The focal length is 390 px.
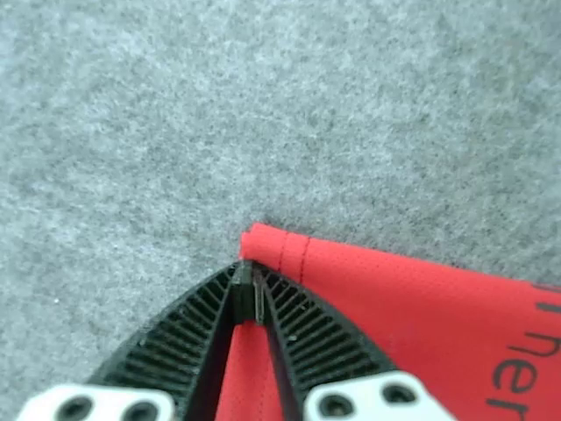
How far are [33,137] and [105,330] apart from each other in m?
0.065

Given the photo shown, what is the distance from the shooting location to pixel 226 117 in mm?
120

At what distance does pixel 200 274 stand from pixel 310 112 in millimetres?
61

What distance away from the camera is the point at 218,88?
0.119 metres

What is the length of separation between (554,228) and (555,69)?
0.046m

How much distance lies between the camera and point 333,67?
117mm

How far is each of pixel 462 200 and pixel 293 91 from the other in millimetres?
60

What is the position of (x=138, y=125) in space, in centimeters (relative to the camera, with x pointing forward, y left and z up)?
(12.2, 4.3, 2.6)

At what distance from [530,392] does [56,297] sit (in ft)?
0.491

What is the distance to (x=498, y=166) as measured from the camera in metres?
0.117

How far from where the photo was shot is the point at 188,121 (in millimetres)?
121

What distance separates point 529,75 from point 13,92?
15.5 centimetres

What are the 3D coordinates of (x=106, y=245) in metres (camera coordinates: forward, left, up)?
(0.126, 0.055, -0.011)

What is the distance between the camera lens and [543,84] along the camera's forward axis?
0.375 feet

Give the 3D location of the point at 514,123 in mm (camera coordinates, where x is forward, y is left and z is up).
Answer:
(116, -68, 26)

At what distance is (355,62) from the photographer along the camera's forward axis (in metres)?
0.117

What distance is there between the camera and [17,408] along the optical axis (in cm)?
13.3

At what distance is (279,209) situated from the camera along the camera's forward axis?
0.399 ft
